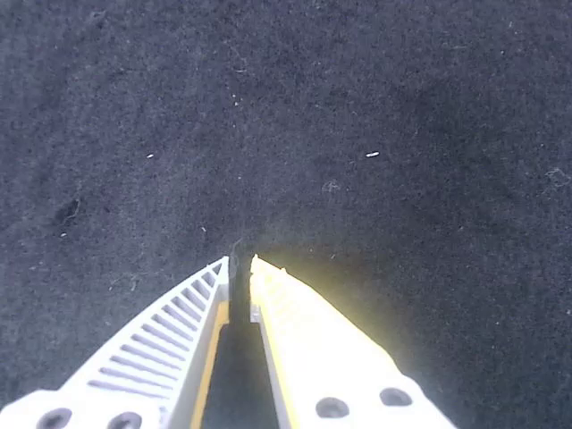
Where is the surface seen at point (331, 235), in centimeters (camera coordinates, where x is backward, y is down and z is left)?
(-14.1, 0.9, -1.9)

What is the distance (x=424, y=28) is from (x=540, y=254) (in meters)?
0.094

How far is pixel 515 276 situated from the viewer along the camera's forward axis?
0.147 meters

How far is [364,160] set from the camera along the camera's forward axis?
0.145m

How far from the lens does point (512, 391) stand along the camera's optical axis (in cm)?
14.3

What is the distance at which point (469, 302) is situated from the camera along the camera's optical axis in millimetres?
144

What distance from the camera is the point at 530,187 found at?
0.151 meters

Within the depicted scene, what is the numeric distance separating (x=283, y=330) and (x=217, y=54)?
3.90 inches

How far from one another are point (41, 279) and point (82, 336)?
23 mm

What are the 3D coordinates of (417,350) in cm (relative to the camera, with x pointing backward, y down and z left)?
(-14.1, 4.9, -4.9)

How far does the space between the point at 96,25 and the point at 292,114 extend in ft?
0.242

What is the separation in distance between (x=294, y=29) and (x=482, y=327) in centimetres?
12.5

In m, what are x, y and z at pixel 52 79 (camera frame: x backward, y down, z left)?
(-0.137, -0.044, 0.075)

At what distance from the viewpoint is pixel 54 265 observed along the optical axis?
132 mm

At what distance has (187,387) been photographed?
0.269 feet

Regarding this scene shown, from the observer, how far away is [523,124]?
0.501 feet

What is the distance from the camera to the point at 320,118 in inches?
5.70

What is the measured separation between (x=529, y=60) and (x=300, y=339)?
14.2cm
